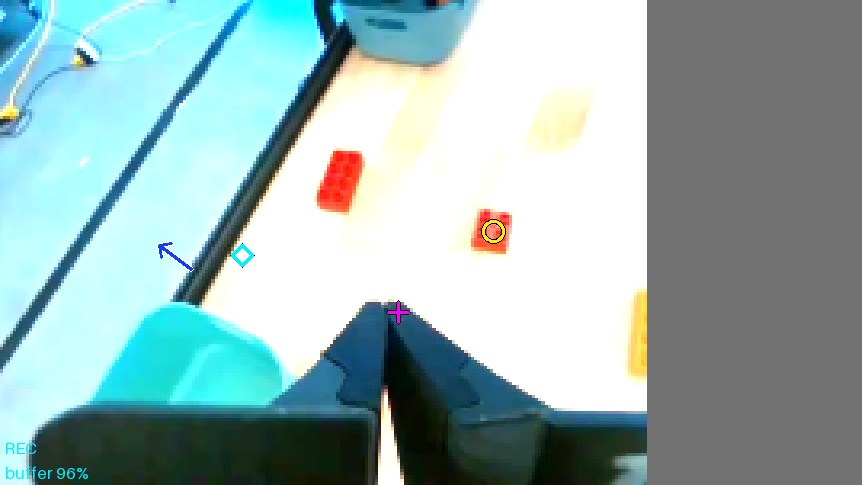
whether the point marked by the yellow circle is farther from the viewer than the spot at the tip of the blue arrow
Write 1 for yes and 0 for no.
0
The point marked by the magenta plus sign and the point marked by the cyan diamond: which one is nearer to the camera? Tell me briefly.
Should be the point marked by the magenta plus sign.
